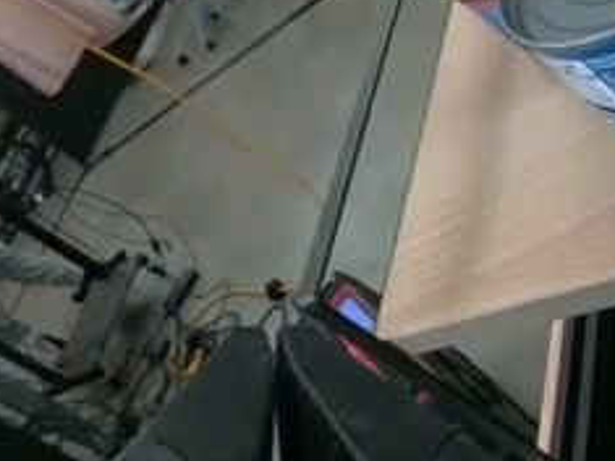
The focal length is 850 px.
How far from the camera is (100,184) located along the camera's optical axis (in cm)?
464.8

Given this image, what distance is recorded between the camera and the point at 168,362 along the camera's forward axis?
287.3cm

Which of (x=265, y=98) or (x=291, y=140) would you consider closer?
(x=291, y=140)

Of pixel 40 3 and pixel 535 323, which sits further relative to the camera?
pixel 40 3

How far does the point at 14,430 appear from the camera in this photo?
2332mm

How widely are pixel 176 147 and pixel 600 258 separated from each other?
12.893ft

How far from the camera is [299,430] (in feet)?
0.28

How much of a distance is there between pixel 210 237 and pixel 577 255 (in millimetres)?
2992

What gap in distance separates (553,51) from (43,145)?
459.8 cm

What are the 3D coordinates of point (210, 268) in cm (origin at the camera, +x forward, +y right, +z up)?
(305.4, -35.9, -13.6)

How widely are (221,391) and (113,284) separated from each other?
3.36 m

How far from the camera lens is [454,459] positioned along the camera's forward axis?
0.07 meters

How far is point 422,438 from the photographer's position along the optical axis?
75mm

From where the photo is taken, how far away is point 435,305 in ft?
0.98

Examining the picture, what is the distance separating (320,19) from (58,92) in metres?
1.80

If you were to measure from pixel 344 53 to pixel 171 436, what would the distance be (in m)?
3.17

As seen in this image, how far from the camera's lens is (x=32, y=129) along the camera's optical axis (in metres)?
4.55

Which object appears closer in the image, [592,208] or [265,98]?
[592,208]

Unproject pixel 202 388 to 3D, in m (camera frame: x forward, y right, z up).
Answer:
(0.083, -0.011, -0.016)

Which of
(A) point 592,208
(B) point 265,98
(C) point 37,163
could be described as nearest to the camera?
(A) point 592,208

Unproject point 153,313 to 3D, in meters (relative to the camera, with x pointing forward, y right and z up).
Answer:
(3.241, -0.604, -0.318)

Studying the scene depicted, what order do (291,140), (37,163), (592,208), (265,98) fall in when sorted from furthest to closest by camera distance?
(37,163) > (265,98) > (291,140) > (592,208)

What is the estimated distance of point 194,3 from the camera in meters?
4.83
